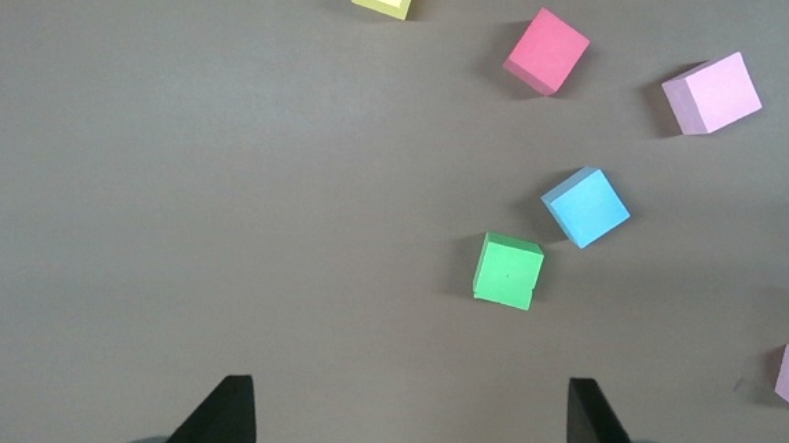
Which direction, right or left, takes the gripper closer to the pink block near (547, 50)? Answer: right
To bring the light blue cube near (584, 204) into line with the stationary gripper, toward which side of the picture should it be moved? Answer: left
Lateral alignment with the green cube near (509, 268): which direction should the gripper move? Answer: right
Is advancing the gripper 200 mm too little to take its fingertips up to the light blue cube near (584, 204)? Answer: yes
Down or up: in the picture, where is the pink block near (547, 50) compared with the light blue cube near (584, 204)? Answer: up
